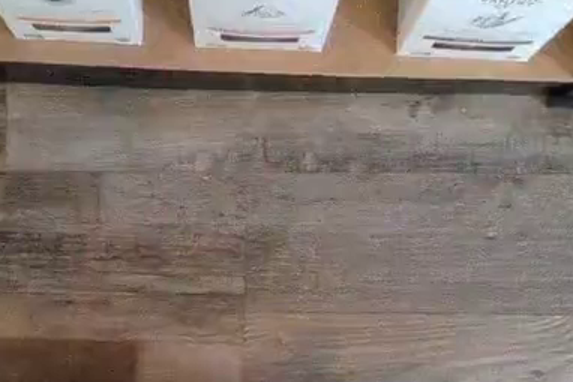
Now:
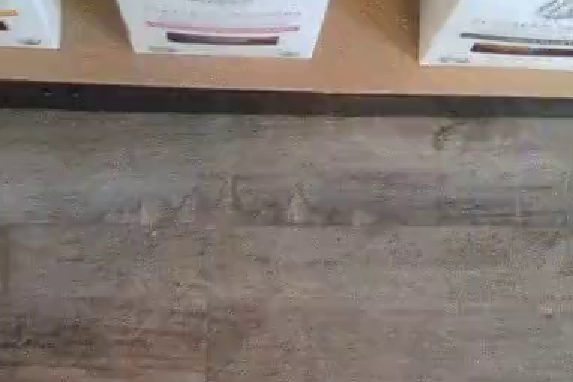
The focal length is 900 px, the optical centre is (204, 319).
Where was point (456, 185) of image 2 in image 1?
[425, 142]
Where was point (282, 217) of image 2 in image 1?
[298, 167]
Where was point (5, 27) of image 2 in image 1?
[109, 30]
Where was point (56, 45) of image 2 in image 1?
[140, 42]
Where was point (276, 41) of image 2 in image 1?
[297, 40]
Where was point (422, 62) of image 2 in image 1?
[398, 55]
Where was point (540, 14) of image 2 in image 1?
[474, 24]
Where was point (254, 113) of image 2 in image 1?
[278, 89]
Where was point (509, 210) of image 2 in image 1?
[463, 161]
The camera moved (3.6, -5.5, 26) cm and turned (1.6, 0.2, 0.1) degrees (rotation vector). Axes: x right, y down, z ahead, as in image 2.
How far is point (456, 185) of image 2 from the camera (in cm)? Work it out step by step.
In image 1: (425, 142)
Lens distortion: small
With the camera's turn undone = (425, 142) rotated by (-1.6, -0.2, -0.1) degrees = (420, 168)
Parallax in x = 420 - 456 = -36 px
Pixels from centre = 420 - 204 = 216 px
Depth = (focal length * move right - pixels from centre * move ahead) / parallax = (900 * 3.6 - 216 * 26) / (-36) = (3240 - 5616) / (-36) = -2376 / (-36) = 66.0 cm
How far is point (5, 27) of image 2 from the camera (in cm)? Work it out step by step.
In image 1: (109, 30)
Lens distortion: small
With the camera's turn undone = (109, 30) rotated by (-1.6, -0.2, -0.1) degrees = (106, 58)
Parallax in x = 106 - 5 = 101 px
Pixels from centre = 106 - 204 = -98 px
Depth = (focal length * move right - pixels from centre * move ahead) / parallax = (900 * 3.6 - (-98) * 26) / 101 = (3240 - (-2548)) / 101 = 5788 / 101 = 57.3 cm
